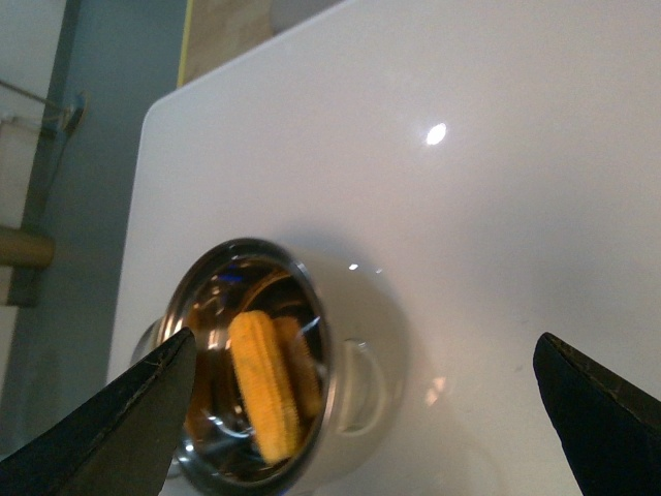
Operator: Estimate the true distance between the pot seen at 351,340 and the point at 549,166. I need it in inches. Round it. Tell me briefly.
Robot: Around 10 in.
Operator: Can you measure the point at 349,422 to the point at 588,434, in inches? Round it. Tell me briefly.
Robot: About 12 in apart.
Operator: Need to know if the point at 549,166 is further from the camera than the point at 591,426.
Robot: Yes
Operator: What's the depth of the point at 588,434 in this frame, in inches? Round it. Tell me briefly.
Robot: It's about 3 in away.
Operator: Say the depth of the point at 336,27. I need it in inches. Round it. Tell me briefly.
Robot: 24 in or so.
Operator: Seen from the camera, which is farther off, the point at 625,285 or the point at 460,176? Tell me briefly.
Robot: I'd go with the point at 460,176.
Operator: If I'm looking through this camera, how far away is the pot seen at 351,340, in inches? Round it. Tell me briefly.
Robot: It's 14 in away.
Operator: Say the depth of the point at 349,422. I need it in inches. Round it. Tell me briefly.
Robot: It's 14 in away.
